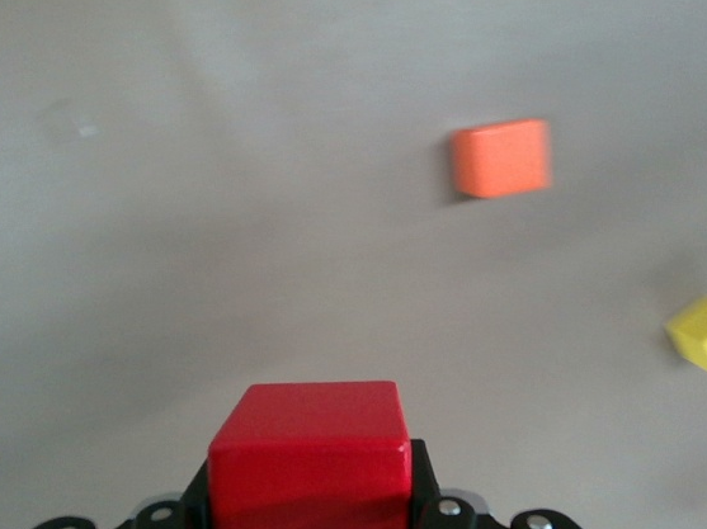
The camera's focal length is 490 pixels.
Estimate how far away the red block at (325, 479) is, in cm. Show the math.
Physical size ≈ 5.0 cm
Opposite edges: (210, 479), (410, 479)
Size in the image = 410 − 210 = 200 px
Distance = focal length × physical size / size in the image = 490 × 5.0 / 200 = 12.2 cm
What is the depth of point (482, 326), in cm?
43.9
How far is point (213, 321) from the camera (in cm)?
40.1
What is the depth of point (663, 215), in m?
0.434
